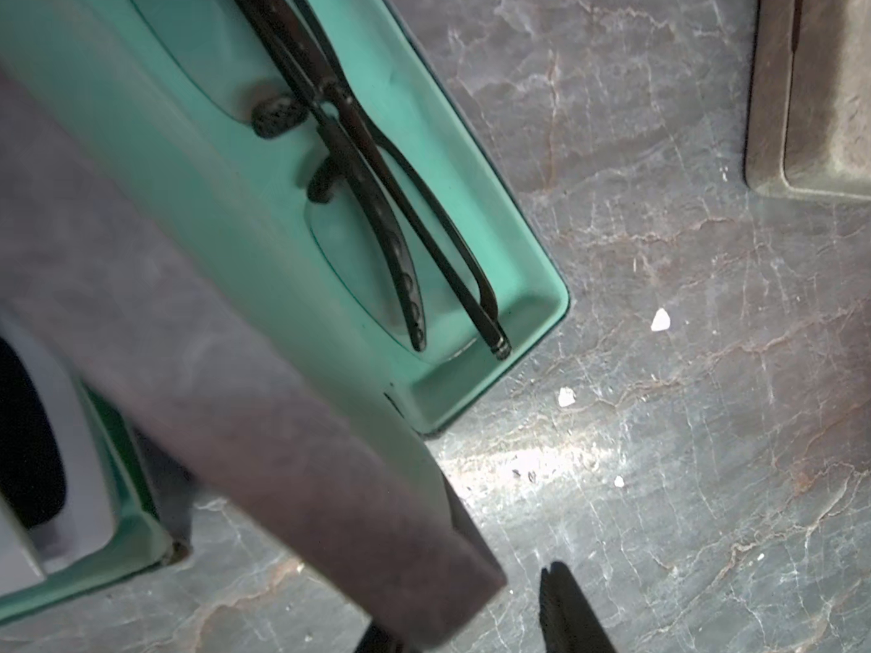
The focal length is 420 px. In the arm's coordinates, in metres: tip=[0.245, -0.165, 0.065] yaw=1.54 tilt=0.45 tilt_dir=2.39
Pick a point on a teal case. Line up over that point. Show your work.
Teal case: at (144, 60)
Going straight down, the gripper lands at: (436, 479)
Error right in the image ≈ -0.074 m
Error up in the image ≈ 0.117 m
Image right, in the arm's axes = (cos(yaw), sin(yaw)) = (cos(1.54), sin(1.54)) = (0.031, 1.000)
Image up, in the arm's axes = (-sin(yaw), cos(yaw)) = (-1.000, 0.031)
Move = error right · image right + error up · image up = -0.074 · (0.031, 1.000) + 0.117 · (-1.000, 0.031) = (-0.119, -0.070) m
Goal = tip + move = (0.245, -0.165) + (-0.119, -0.070) = (0.126, -0.235) m
Length of the move = √((-0.119)² + (-0.070)²) = 0.138 m
Lined up to begin with (within 0.02 m)? 0.138 ≥ 0.02, so no
